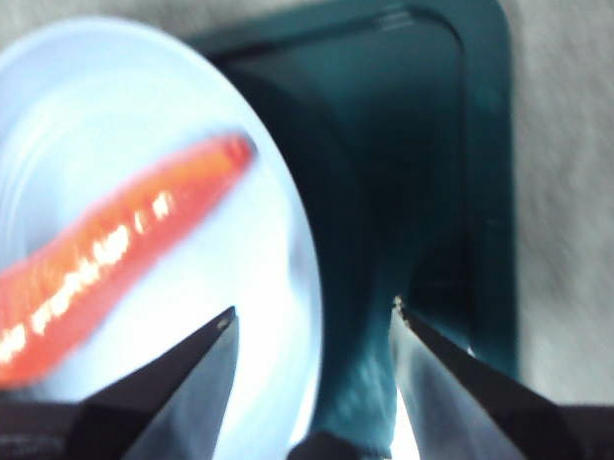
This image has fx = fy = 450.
Q: what depth is the pale plate @ <257, 234> at
A: 0.159 m.
Q: what depth is the carrot @ <109, 284> at
A: 0.165 m.
Q: what depth is the point at <441, 100> at
A: 0.134 m.
Q: what depth is the point at <365, 248> at
A: 0.149 m.
